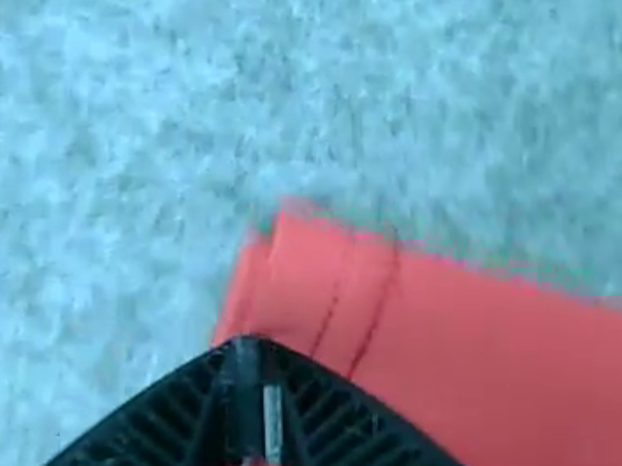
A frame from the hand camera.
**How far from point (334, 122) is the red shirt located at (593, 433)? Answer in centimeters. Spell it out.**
seven centimetres

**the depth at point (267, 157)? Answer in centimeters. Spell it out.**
twelve centimetres

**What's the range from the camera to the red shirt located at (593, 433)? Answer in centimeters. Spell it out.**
thirteen centimetres

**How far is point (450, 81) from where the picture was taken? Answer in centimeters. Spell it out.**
twelve centimetres

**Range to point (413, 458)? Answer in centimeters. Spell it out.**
ten centimetres

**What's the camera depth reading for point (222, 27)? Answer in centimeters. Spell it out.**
twelve centimetres

